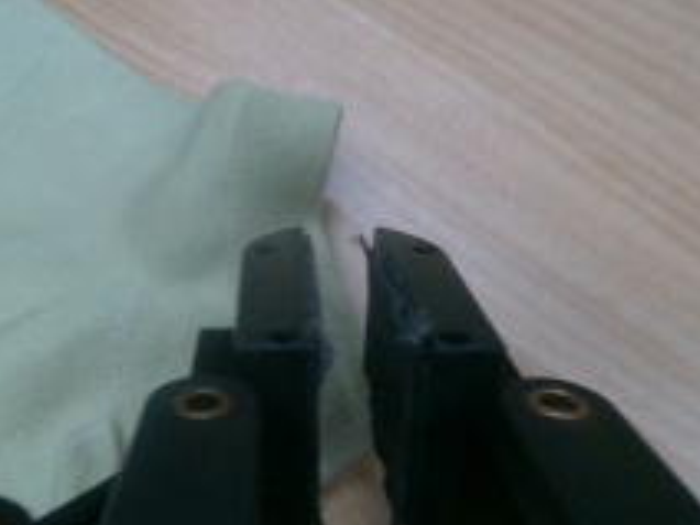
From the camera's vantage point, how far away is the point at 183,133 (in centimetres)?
14.4

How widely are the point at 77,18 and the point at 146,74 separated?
0.086 ft

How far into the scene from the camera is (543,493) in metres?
0.064

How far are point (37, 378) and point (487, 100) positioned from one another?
10.7cm

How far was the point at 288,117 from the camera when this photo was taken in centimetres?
11.3

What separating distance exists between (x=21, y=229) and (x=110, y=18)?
0.060m

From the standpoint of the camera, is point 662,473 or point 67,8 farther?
point 67,8

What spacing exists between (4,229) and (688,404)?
0.427ft

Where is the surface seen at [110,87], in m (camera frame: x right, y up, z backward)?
(-0.053, 0.039, -0.154)

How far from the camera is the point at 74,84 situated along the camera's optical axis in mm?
154

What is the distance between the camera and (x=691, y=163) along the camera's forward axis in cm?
15.3

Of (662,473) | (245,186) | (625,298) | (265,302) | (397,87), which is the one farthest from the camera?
(397,87)

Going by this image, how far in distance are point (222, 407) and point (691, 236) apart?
0.108 metres

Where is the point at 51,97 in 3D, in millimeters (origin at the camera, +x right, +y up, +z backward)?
(-66, 37, -152)

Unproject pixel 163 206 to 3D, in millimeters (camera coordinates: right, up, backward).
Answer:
(-32, 10, -121)

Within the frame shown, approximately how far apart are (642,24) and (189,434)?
0.148 meters

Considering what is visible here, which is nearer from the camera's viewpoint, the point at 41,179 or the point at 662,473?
the point at 662,473

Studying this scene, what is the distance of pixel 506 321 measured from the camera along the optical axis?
13.5 centimetres

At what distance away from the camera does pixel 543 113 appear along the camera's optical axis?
15.7 cm

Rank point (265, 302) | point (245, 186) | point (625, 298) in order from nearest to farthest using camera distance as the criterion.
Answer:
point (265, 302) → point (245, 186) → point (625, 298)

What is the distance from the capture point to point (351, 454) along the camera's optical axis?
0.101m

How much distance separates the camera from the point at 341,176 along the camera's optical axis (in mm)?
148

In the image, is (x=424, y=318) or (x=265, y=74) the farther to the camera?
(x=265, y=74)
